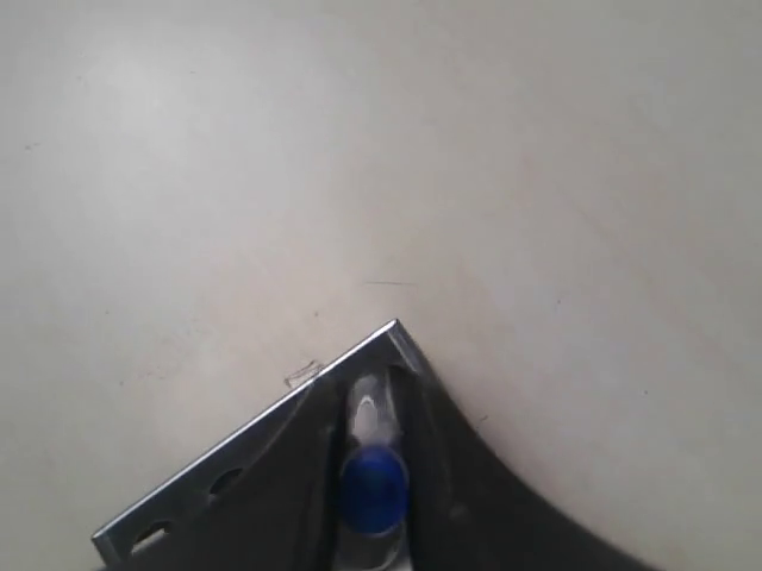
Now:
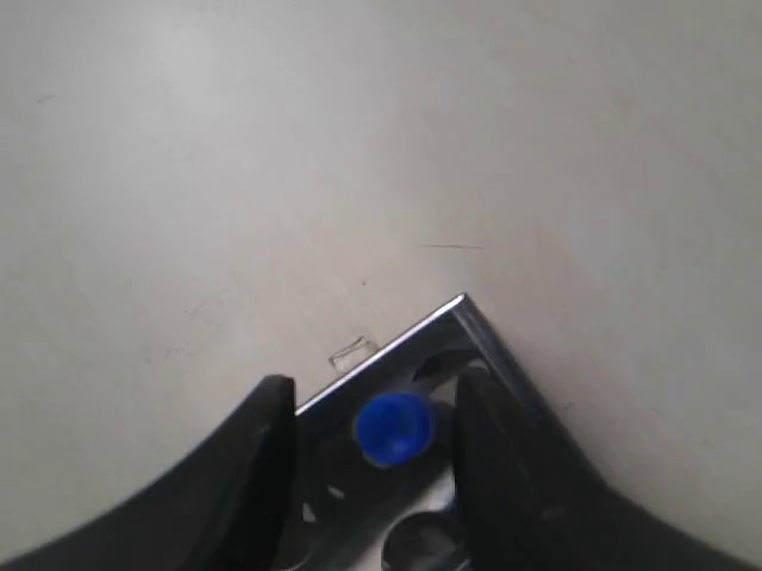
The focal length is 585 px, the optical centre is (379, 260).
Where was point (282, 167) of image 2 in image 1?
[246, 214]
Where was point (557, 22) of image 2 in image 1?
[476, 102]
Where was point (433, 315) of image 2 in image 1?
[372, 336]
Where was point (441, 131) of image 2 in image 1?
[382, 187]
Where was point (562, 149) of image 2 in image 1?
[480, 205]
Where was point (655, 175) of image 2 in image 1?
[552, 228]
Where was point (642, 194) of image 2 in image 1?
[542, 243]
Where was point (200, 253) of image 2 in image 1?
[171, 288]
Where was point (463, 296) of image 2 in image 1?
[395, 321]
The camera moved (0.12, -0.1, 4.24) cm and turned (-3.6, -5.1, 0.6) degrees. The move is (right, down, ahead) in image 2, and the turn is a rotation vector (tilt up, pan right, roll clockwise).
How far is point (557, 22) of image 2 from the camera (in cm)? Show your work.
Match in image 1: (476, 102)
Lens distortion: small
Corrected for the turn = (476, 102) rotated by (3.6, 5.1, -0.6) degrees = (531, 57)
Parallax in y = 57 - 22 = 35 px
Pixels from centre = 57 - 260 = -203 px
Depth = (focal length * move down - pixels from centre * move ahead) / parallax = (585 * (-0.1) - (-203) * 4.24) / 35 = (-58.5 - (-860.72)) / 35 = 802.22 / 35 = 22.9 cm
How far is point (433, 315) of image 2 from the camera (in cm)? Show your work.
Match in image 1: (372, 336)
Lens distortion: small
Corrected for the turn = (372, 336) rotated by (3.6, 5.1, -0.6) degrees = (425, 299)
Parallax in y = 299 - 315 = -16 px
Pixels from centre = 299 - 260 = 39 px
Depth = (focal length * move down - pixels from centre * move ahead) / parallax = (585 * (-0.1) - 39 * 4.24) / (-16) = (-58.5 - 165.36) / (-16) = -223.86 / (-16) = 14.0 cm
